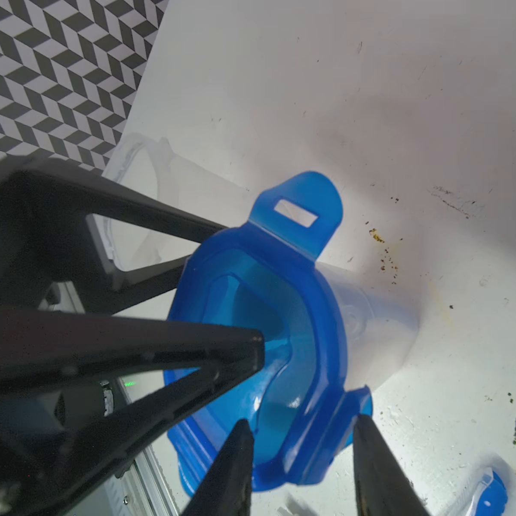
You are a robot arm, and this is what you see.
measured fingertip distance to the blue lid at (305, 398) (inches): 0.6
